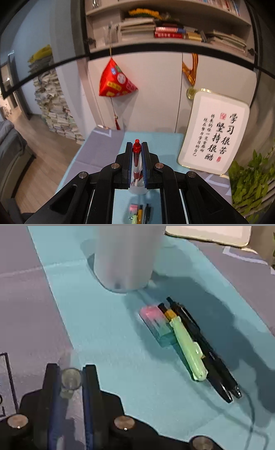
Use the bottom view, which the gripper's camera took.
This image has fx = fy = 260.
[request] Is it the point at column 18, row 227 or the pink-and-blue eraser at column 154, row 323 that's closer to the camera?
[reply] It looks like the pink-and-blue eraser at column 154, row 323 is nearer.
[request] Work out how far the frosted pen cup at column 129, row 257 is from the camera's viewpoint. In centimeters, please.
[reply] About 25.6 cm.
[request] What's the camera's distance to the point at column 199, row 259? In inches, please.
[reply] It's roughly 15.0 in from the lens.
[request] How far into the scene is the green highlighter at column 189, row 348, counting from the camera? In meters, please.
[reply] 0.246 m or so.
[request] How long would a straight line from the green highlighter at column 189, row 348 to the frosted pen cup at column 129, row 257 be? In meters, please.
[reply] Just about 0.111 m.
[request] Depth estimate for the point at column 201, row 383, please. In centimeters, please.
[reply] Roughly 24.4 cm.
